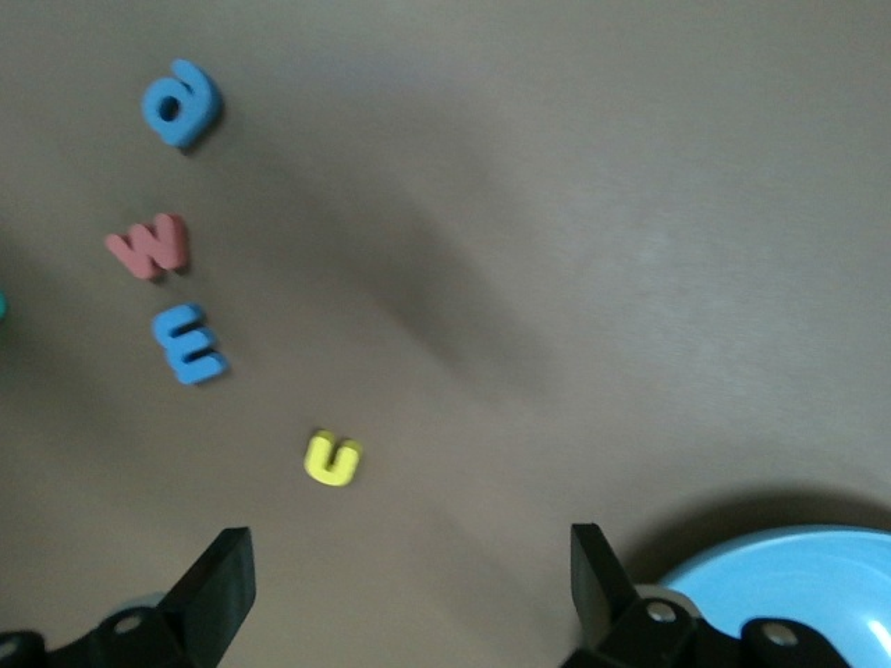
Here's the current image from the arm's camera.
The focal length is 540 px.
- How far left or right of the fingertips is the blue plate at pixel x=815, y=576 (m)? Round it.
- Right 0.19 m
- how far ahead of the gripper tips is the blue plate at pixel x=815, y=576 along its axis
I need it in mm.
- About 85 mm
